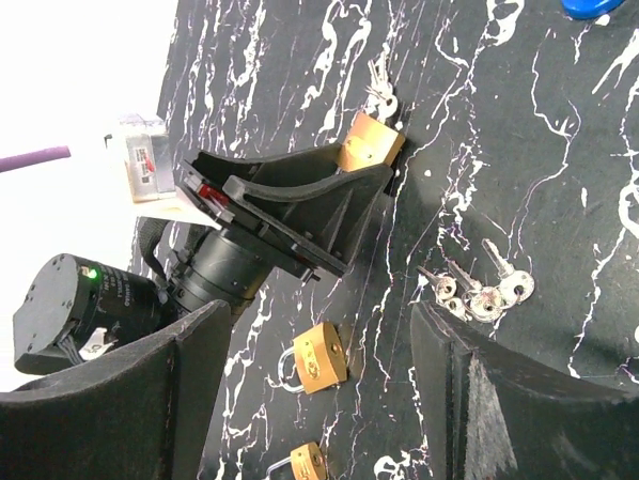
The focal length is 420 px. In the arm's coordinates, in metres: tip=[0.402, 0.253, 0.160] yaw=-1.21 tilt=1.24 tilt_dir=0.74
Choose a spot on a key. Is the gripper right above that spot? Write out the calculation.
Key: at (516, 285)
Going straight down, the gripper lands at: (494, 320)
Offset right in the image ≈ 0.015 m
Offset up in the image ≈ 0.019 m
Image right, in the arm's axes = (cos(yaw), sin(yaw)) = (cos(-1.21), sin(-1.21)) = (0.353, -0.936)
Image up, in the arm's axes = (-sin(yaw), cos(yaw)) = (0.936, 0.353)
Move = offset right × image right + offset up × image up = 0.015 × (0.353, -0.936) + 0.019 × (0.936, 0.353) = (0.023, -0.007) m
Goal = tip + move = (0.402, 0.253) + (0.023, -0.007) = (0.425, 0.246) m
Distance to move = √(0.023² + (-0.007)²) = 0.024 m
Lined up (within 0.02 m)? 0.024 ≥ 0.02, so no
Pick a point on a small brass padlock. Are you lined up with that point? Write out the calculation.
Small brass padlock: at (371, 143)
Going straight down, the gripper lands at: (494, 320)
Offset right in the image ≈ -0.076 m
Offset up in the image ≈ 0.130 m
Image right, in the arm's axes = (cos(yaw), sin(yaw)) = (cos(-1.21), sin(-1.21)) = (0.353, -0.936)
Image up, in the arm's axes = (-sin(yaw), cos(yaw)) = (0.936, 0.353)
Move = offset right × image right + offset up × image up = -0.076 × (0.353, -0.936) + 0.130 × (0.936, 0.353) = (0.095, 0.117) m
Goal = tip + move = (0.402, 0.253) + (0.095, 0.117) = (0.497, 0.370) m
Distance to move = √(0.095² + 0.117²) = 0.151 m
Lined up (within 0.02 m)? 0.151 ≥ 0.02, so no
